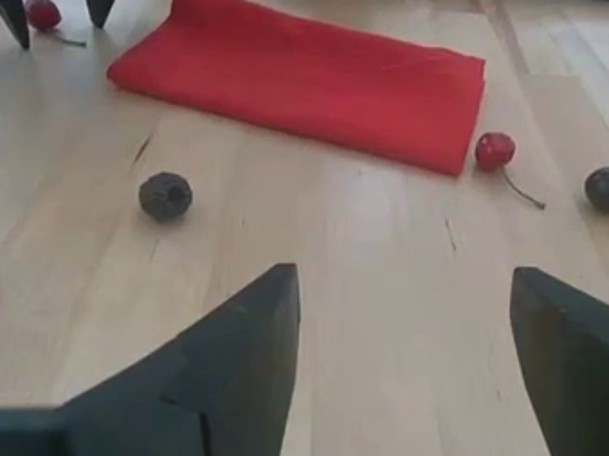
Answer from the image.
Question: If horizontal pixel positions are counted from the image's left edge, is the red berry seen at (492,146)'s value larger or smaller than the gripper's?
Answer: Larger.

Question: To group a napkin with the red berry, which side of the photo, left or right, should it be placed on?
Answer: Right.

